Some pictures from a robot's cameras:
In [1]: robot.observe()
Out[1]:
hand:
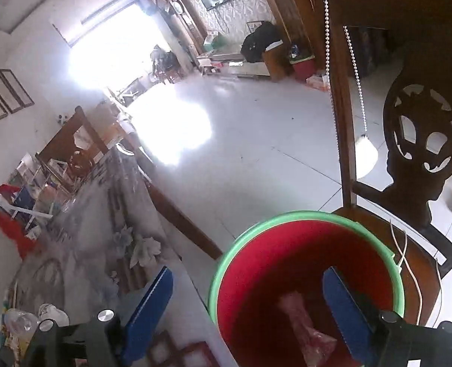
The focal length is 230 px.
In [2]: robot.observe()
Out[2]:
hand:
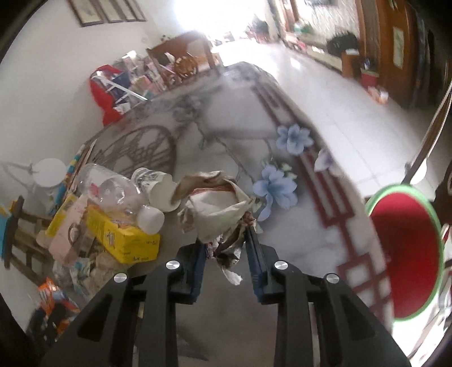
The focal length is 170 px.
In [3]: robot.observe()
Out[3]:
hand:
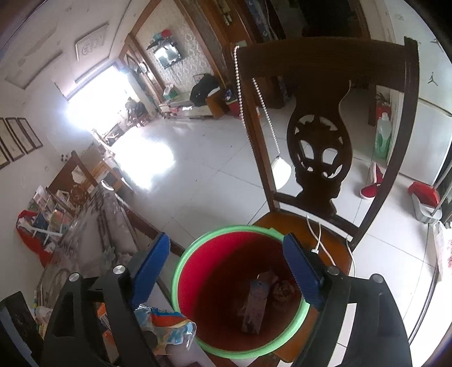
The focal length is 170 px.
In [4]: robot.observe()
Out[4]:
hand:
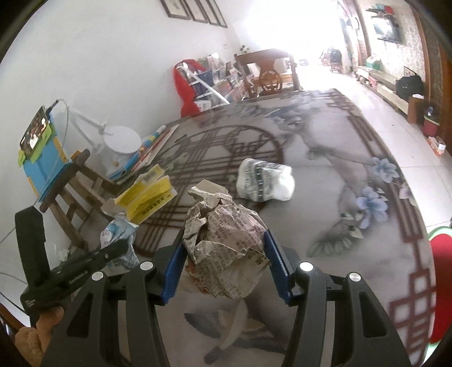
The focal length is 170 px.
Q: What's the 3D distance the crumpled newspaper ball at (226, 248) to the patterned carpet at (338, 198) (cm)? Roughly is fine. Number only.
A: 20
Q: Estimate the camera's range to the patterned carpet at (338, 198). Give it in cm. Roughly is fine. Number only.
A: 21
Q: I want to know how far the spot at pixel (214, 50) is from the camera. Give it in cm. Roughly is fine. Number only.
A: 159
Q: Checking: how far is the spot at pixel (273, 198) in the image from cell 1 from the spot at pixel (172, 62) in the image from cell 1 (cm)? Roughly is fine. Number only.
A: 434
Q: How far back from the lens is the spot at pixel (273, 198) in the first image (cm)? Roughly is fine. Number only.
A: 126
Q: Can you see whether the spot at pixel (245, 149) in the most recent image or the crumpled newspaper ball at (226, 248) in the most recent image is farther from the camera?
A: spot at pixel (245, 149) in the most recent image
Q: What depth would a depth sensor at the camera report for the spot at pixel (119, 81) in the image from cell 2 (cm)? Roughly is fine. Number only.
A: 83
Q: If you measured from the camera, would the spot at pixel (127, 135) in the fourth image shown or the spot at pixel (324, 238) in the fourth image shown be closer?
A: spot at pixel (324, 238) in the fourth image shown
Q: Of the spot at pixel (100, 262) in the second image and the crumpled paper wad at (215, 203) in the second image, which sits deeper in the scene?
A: spot at pixel (100, 262) in the second image
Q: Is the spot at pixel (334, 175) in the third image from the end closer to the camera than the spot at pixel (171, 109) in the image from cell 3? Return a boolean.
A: True
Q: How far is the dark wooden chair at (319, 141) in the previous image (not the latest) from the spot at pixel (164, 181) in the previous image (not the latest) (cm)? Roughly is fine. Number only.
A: 180
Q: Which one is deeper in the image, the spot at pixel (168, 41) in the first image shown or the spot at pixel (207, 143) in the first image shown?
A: spot at pixel (168, 41) in the first image shown
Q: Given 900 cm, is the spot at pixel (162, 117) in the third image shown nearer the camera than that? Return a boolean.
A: True
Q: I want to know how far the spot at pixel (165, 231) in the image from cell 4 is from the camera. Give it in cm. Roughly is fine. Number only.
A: 30
